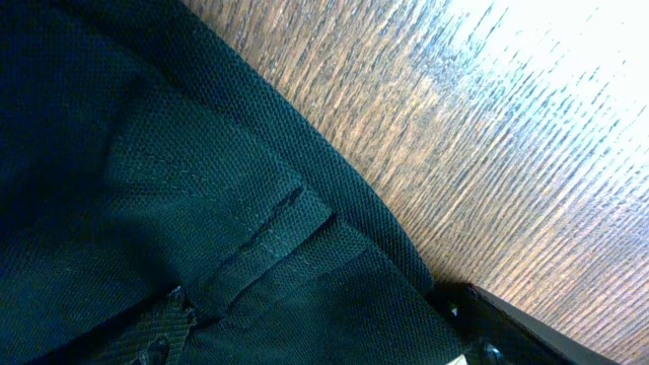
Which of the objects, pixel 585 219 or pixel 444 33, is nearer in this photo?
pixel 444 33

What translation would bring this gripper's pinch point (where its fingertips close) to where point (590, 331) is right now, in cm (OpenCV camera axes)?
(8.6, 1.3, 0.9)

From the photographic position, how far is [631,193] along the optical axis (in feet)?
0.26

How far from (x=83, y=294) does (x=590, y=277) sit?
146mm

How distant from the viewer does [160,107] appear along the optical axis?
67 millimetres

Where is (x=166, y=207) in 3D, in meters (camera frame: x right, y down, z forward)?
(-0.037, 0.006, 0.078)

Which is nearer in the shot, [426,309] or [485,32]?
[485,32]

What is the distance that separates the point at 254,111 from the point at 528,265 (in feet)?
0.28

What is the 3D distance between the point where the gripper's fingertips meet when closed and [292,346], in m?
0.02

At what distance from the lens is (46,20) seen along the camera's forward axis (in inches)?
2.37

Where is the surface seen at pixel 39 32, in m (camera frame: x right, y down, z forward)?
(-0.053, -0.028, 0.061)

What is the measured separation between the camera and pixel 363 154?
0.07 meters

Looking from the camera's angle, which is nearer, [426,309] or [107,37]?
[107,37]

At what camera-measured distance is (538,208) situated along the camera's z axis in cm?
8.1

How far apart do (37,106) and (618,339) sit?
17.3 centimetres

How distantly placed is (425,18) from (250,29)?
33 mm

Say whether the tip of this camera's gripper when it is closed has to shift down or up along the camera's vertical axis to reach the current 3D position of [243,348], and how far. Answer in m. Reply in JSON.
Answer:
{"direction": "down", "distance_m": 0.018}

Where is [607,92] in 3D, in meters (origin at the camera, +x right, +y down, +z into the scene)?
(0.059, -0.018, 0.068)

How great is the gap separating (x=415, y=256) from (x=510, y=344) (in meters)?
0.03

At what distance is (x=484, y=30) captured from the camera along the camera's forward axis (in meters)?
0.06

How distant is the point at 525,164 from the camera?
7.6cm

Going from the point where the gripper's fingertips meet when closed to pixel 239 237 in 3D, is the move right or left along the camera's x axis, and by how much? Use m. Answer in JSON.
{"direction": "left", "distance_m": 0.020}

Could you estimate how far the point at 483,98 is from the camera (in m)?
0.07

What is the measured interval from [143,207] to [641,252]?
0.426 ft

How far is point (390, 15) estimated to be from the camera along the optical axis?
0.06 meters
